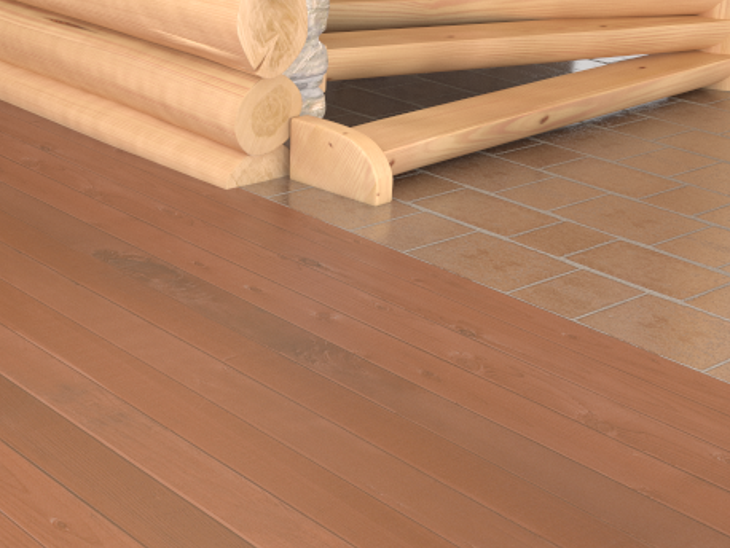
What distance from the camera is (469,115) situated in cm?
650

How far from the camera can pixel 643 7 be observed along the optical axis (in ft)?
25.3

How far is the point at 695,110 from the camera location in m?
7.56

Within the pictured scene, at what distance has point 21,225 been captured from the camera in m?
5.45

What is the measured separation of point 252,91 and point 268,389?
2041 mm

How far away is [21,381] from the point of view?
4153mm

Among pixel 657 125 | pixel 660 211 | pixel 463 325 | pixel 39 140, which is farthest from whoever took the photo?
pixel 657 125

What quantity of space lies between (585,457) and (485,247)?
1679mm

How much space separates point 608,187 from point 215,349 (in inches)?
95.6

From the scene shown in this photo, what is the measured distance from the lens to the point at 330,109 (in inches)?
288

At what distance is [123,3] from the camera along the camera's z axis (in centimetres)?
626

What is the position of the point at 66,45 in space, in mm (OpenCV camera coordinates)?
(-1438, -1098, 6803)

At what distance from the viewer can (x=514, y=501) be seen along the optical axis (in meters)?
3.63

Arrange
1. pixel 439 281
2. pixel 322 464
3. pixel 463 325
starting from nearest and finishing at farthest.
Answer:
pixel 322 464
pixel 463 325
pixel 439 281

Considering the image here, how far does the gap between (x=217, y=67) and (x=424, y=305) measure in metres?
1.80

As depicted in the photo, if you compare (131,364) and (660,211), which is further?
(660,211)

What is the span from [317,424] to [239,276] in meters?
1.18

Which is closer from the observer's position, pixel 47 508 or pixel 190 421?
pixel 47 508

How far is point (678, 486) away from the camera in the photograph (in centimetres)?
374

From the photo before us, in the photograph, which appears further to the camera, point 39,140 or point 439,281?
point 39,140

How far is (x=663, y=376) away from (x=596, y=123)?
3.05 metres

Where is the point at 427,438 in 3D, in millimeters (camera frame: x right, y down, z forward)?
(175, 460, 3930)

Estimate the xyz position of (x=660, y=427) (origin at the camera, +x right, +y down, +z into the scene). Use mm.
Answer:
(842, 440, 4062)
